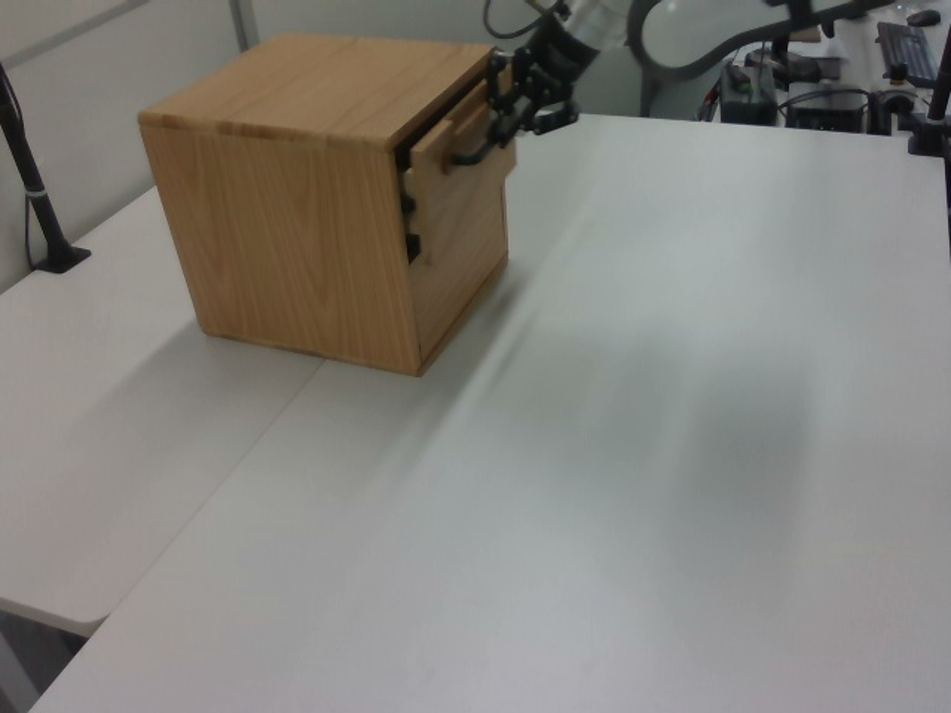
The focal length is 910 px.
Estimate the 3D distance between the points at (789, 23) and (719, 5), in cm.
6.6
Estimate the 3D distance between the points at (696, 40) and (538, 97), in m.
0.252
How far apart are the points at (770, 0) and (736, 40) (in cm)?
4.5
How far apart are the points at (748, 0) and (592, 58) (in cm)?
22.4
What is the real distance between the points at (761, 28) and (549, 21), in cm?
25.7
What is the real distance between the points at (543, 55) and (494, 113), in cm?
11.3
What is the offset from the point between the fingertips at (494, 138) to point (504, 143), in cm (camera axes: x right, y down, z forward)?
1.3, 0.8, -1.1
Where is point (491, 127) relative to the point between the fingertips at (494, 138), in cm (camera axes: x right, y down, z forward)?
-0.4, -1.0, -2.0
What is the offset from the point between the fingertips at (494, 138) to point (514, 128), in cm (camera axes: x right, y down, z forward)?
2.5, -0.6, -2.8
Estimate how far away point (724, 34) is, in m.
0.856
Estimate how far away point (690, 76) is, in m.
0.894
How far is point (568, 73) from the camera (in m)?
1.030
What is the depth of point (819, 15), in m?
0.831
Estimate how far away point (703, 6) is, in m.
0.847
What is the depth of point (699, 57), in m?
0.871
